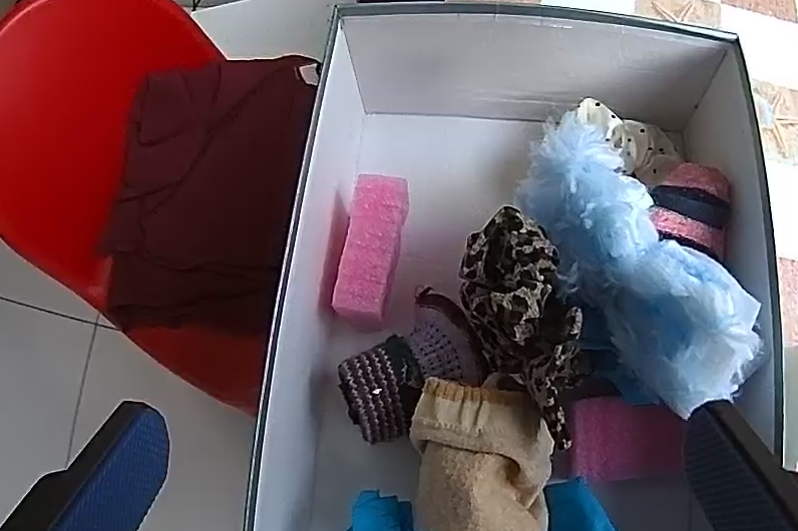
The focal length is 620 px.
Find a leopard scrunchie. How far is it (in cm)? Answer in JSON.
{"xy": [520, 301], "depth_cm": 23.2}
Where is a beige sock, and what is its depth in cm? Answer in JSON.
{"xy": [485, 471], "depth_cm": 22.5}
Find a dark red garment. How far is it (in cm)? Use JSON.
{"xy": [210, 190], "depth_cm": 62.8}
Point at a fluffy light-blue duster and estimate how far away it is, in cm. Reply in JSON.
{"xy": [631, 240], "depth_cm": 22.8}
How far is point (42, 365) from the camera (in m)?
0.911
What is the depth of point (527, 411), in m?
0.236
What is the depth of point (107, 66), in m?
0.560
